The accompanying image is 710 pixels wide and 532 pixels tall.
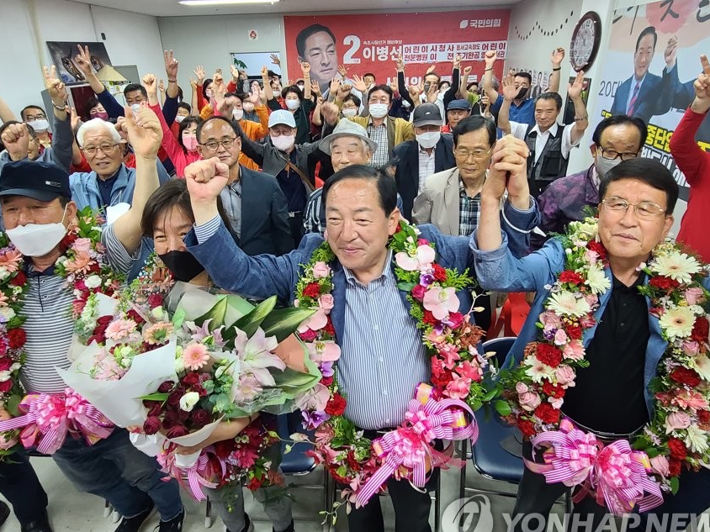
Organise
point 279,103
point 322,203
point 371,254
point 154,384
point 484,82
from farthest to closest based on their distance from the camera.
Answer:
point 279,103 → point 484,82 → point 322,203 → point 371,254 → point 154,384

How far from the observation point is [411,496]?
179cm

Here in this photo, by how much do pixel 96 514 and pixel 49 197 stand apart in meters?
1.89

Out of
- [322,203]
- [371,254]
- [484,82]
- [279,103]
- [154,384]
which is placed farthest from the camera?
[279,103]

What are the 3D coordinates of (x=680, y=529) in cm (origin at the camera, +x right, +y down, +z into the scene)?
(133, 108, 184)

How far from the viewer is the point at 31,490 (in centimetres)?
211

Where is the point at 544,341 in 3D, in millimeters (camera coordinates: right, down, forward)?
(723, 290, 1669)

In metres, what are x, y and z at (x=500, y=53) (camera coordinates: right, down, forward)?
(4.12, -6.09, 12.12)

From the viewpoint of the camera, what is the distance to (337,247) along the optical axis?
5.17 ft

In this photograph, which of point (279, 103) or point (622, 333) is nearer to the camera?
point (622, 333)

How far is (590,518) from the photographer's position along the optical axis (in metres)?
1.87

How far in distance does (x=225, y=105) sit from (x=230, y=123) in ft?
6.08

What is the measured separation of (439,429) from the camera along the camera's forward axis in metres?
1.56

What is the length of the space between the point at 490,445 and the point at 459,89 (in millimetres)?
6513

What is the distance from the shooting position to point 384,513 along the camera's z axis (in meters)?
2.37

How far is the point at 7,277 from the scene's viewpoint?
1.64 m

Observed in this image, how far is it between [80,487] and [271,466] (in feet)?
3.62

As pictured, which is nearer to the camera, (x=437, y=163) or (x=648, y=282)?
(x=648, y=282)

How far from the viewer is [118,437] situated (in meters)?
1.91

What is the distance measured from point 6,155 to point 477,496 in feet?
15.0

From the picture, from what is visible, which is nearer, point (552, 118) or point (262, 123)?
point (552, 118)

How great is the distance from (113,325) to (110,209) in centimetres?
99

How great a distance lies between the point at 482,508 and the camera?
7.74 ft
